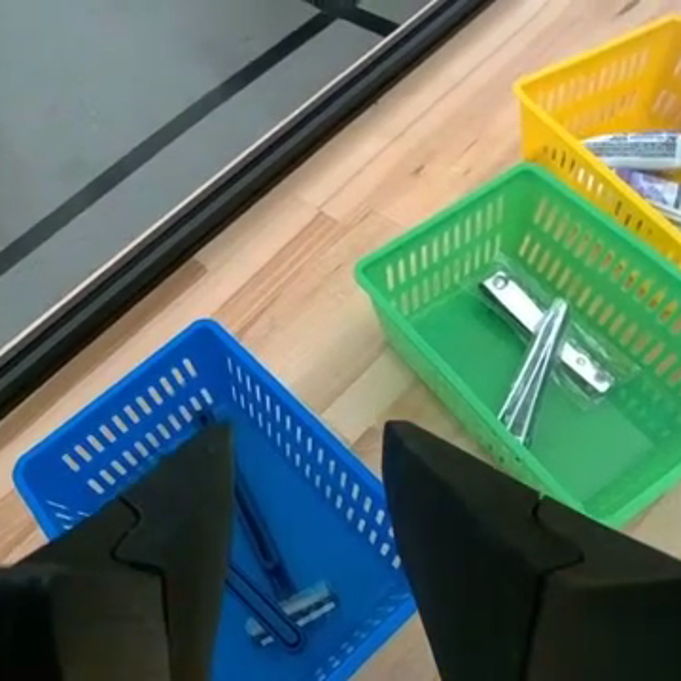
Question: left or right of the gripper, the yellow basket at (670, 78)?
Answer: Right.

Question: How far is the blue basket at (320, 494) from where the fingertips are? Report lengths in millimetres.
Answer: 188 millimetres.

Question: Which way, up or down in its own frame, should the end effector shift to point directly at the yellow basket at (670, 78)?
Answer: Up.

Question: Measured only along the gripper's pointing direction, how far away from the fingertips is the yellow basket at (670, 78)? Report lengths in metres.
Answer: 0.294 metres.

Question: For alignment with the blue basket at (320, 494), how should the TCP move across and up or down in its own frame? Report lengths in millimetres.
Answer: 19 millimetres to the right; 110 millimetres down.

